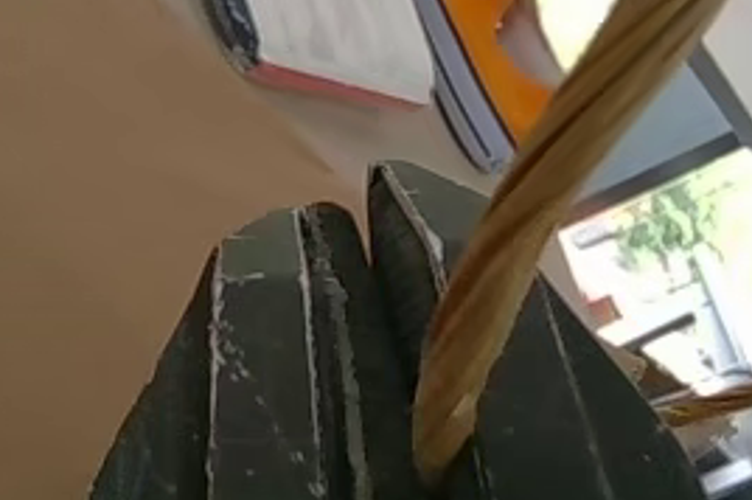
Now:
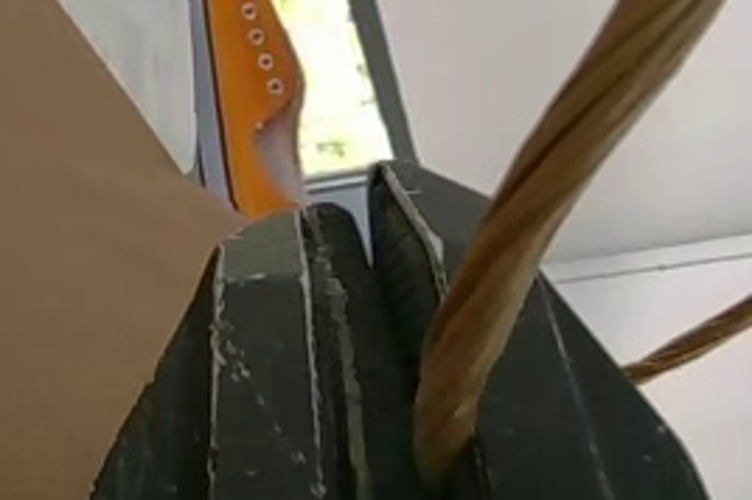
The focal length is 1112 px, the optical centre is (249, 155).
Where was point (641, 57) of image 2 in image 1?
on the gripper
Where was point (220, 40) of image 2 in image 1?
out of view
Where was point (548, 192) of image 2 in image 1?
on the gripper
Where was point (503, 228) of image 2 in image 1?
on the gripper
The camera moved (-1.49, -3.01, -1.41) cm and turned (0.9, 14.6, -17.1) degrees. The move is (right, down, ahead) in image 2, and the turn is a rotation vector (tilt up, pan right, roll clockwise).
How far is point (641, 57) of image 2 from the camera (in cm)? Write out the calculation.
Same point in image 1: it moves with the camera, so can't triangulate
Depth by eye: about 5.4 cm
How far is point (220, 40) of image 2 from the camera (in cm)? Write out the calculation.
Same point in image 1: out of view, so can't triangulate
Depth by eye: about 73.1 cm
